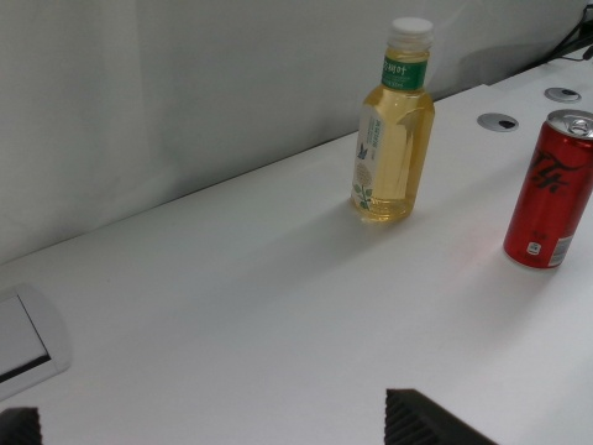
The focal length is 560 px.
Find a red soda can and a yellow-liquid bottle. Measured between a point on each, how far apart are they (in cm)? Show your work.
Red soda can: pixel (576, 134), depth ≈ 44.4 cm
Yellow-liquid bottle: pixel (398, 111), depth ≈ 50.5 cm
Gap across the image ≈ 12.7 cm
Depth gap = 50.5 − 44.4 = 6.1 cm
Straight-line distance = √(gap across the image² + depth gap²) = √(12.7² + 6.1²) = 14.1 cm
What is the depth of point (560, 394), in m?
0.40
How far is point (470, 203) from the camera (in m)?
0.55
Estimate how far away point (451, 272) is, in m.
0.49
